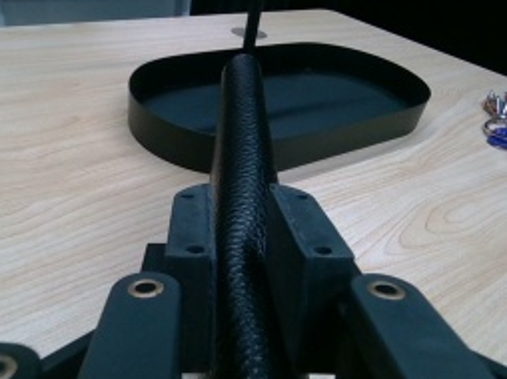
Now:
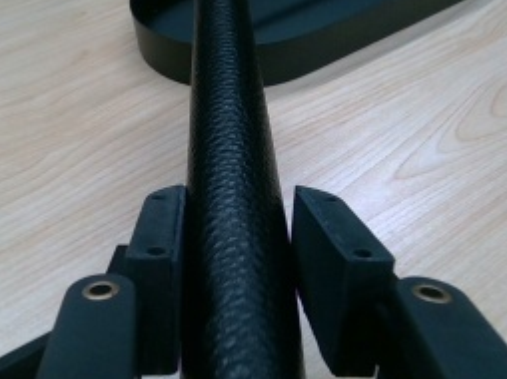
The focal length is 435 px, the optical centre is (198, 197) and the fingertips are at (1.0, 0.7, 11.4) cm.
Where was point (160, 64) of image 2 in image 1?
[148, 140]
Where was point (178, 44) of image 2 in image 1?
[168, 125]
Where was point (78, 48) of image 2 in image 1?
[70, 113]
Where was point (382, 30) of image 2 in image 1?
[340, 148]
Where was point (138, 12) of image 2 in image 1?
[136, 92]
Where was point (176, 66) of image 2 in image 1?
[163, 144]
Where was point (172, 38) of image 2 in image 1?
[163, 119]
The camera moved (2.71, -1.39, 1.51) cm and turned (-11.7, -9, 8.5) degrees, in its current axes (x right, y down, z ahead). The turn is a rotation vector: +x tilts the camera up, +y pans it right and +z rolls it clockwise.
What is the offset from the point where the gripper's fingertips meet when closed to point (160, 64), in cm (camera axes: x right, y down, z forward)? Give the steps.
Match in image 1: (148, 140)
Lens distortion: small
Corrected for the turn = (148, 140) rotated by (11.7, 9, -8.5) degrees = (201, 50)
Parallax in x = 201 - 160 = 41 px
Pixels from centre = 201 - 198 = 3 px
Depth = (focal length * move right - pixels from centre * move ahead) / parallax = (435 * 2.71 - 3 * 1.51) / 41 = (1178.85 - 4.53) / 41 = 1174.32 / 41 = 28.6 cm
Right of the camera = (x - centre x) * depth / focal length = (160 - 198) * 28.6 / 435 = -2.5 cm
Down from the camera = (y - centre y) * depth / focal length = (64 - 197) * 28.6 / 435 = -8.7 cm
Offset = (right, down, depth) - fingertips = (-2.5, -8.7, 28.6) - (1.0, 0.7, 11.4) = (-3.5, -9.4, 17.2) cm
Is that point where the fingertips would close? no
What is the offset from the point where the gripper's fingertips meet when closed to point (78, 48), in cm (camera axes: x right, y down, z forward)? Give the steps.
Match in image 1: (70, 113)
Lens distortion: small
Corrected for the turn = (70, 113) rotated by (11.7, 9, -8.5) degrees = (119, 37)
Parallax in x = 119 - 78 = 41 px
Pixels from centre = 119 - 198 = -79 px
Depth = (focal length * move right - pixels from centre * move ahead) / parallax = (435 * 2.71 - (-79) * 1.51) / 41 = (1178.85 - (-119.29)) / 41 = 1298.14 / 41 = 31.7 cm
Right of the camera = (x - centre x) * depth / focal length = (78 - 198) * 31.7 / 435 = -8.7 cm
Down from the camera = (y - centre y) * depth / focal length = (48 - 197) * 31.7 / 435 = -10.9 cm
Offset = (right, down, depth) - fingertips = (-8.7, -10.9, 31.7) - (1.0, 0.7, 11.4) = (-9.7, -11.6, 20.3) cm
Is that point where the fingertips would close? no
